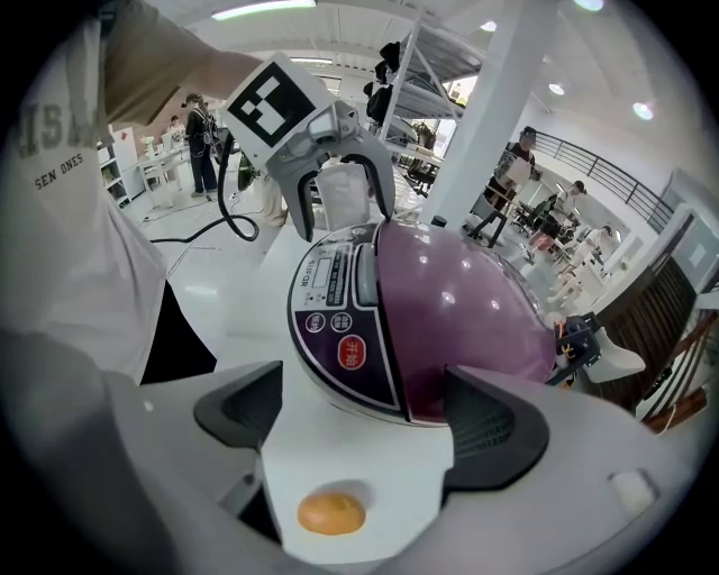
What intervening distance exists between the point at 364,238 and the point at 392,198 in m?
0.06

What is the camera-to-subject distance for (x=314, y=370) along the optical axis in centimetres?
10.6

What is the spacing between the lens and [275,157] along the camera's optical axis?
0.447 feet

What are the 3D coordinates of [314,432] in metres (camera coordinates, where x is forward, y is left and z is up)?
(0.214, 0.082, -0.243)

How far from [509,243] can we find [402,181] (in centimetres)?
254.3

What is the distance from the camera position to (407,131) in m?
1.19

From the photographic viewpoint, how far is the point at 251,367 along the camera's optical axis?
0.225 feet

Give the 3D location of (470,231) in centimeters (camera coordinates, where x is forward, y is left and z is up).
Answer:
(114.7, -80.8, 39.4)

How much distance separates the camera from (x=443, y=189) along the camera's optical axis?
95.1 cm

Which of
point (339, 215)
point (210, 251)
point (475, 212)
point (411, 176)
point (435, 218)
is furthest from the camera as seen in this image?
point (411, 176)

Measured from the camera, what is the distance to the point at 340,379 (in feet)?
0.33

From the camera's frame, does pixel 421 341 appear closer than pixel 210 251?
Yes

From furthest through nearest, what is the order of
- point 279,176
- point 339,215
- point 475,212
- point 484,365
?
point 475,212
point 339,215
point 279,176
point 484,365

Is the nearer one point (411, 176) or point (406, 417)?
point (406, 417)

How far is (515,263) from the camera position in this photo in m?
2.23

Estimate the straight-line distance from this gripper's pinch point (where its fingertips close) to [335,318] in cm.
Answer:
3.6

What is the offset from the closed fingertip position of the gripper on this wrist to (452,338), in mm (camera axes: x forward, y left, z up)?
(6, -71, 12)

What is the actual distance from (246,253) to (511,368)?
1784 mm

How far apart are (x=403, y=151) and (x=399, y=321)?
4.420 feet

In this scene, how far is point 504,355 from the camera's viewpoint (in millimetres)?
94

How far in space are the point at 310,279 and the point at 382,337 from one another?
86 millimetres

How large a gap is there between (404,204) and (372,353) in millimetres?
1566

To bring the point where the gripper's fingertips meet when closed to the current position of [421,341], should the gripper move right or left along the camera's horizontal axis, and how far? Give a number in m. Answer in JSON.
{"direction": "right", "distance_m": 0.047}

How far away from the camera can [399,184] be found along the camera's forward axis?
1.79m

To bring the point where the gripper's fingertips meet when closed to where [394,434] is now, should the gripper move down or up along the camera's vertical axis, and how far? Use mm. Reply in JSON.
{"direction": "down", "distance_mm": 212}

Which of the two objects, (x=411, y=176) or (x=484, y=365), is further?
(x=411, y=176)

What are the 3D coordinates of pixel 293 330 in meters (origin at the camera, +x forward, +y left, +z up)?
(0.123, 0.055, -0.037)
